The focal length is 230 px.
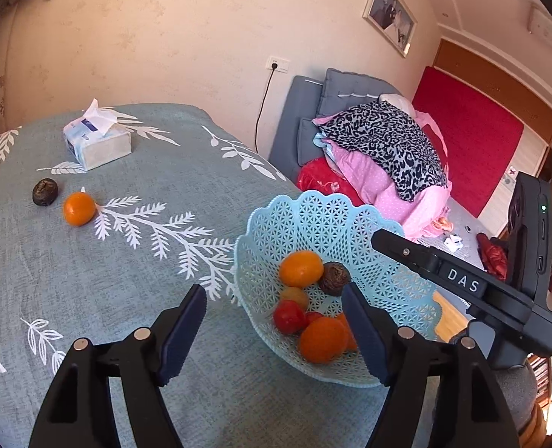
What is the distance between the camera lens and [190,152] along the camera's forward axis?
0.379 m

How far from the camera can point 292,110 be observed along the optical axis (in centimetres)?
146.2

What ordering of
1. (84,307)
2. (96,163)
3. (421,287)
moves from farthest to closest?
(96,163) → (421,287) → (84,307)

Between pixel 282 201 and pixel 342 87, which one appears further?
pixel 342 87

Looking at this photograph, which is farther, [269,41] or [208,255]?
[269,41]

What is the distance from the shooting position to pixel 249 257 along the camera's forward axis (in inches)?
8.31

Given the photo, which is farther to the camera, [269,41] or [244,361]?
[269,41]

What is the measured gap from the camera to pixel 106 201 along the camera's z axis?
0.236 m

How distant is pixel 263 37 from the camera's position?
1.038 meters

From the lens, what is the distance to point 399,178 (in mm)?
1075

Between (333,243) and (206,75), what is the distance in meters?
1.184

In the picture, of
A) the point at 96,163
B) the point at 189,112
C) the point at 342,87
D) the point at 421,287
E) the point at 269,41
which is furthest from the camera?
the point at 342,87

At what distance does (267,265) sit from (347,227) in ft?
0.384

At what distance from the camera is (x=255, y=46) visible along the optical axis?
105.9cm

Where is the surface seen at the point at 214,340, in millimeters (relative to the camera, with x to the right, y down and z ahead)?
(-51, 97, 171)

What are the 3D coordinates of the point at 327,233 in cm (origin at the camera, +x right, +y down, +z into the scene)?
(6.4, 1.2, 28.5)

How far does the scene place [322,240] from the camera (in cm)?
28.3

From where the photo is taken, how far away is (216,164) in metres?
0.369

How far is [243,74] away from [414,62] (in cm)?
264.6

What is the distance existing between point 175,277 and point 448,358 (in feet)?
0.714

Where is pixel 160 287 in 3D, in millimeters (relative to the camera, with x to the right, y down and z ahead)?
(-106, 58, 189)

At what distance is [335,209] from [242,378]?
0.216 metres

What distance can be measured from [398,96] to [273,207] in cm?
228.3
